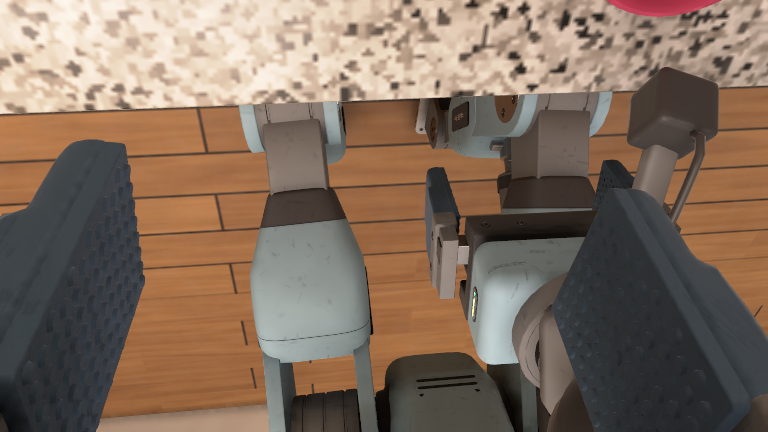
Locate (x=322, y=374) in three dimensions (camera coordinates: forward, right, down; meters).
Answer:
(2.006, -0.202, 0.521)

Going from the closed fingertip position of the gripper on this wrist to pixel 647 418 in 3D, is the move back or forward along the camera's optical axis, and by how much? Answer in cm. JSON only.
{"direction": "back", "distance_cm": 2.4}

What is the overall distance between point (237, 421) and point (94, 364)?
208.9 centimetres

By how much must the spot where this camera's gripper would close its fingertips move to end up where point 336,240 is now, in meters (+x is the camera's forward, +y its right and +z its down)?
(0.579, -0.052, 0.024)

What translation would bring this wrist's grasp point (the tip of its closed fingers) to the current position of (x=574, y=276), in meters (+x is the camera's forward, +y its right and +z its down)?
(0.007, 0.046, 0.009)

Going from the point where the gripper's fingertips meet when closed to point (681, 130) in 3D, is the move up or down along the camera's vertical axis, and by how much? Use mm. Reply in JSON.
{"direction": "up", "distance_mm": 35}

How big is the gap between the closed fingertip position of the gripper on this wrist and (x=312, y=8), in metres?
0.148

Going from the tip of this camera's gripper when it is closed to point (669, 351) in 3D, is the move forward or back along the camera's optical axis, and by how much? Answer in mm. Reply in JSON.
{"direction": "back", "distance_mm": 29}

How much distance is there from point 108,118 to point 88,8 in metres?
1.149

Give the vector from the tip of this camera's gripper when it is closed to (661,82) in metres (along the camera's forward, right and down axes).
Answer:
(0.090, 0.104, -0.053)

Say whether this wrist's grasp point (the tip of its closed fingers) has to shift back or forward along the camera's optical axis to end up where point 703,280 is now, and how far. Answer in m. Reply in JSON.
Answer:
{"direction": "back", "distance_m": 0.025}

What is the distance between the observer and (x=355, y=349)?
732 millimetres

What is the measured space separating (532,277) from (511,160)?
612mm

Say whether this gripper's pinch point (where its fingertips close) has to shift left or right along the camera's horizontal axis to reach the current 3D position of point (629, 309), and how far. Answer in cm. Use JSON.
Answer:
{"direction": "right", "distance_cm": 4.9}

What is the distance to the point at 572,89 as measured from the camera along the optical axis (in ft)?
0.945

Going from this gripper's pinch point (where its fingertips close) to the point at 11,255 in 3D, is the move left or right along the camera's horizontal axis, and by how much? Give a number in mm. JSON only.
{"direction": "left", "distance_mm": 49}

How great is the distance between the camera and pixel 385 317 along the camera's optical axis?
1.841 metres

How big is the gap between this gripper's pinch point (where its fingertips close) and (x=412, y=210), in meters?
1.429

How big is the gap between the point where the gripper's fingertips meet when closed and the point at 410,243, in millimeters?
1510

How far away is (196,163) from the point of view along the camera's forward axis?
4.540 feet
